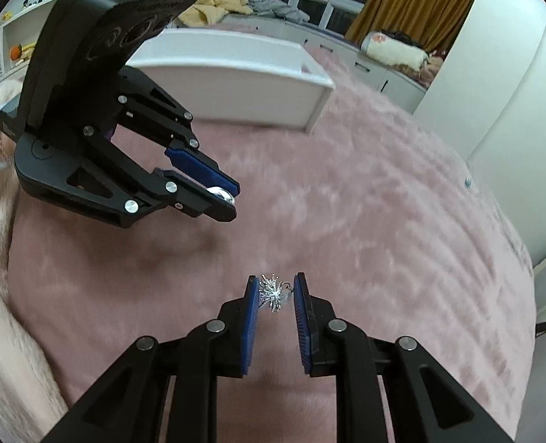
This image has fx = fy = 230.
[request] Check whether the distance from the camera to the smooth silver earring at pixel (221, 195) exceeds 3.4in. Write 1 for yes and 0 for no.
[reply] 1
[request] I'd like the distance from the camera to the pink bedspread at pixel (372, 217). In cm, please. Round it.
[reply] About 28cm from the camera.
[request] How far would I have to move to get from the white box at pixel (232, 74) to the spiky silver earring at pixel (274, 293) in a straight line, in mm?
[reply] Estimated: 262mm.
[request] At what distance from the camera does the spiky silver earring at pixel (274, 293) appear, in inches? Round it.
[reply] Its depth is about 5in.
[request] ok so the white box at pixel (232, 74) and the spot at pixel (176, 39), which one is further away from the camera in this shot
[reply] The spot at pixel (176, 39), I'd say.
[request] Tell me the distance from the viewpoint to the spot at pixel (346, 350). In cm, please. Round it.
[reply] I'd estimate 7cm.
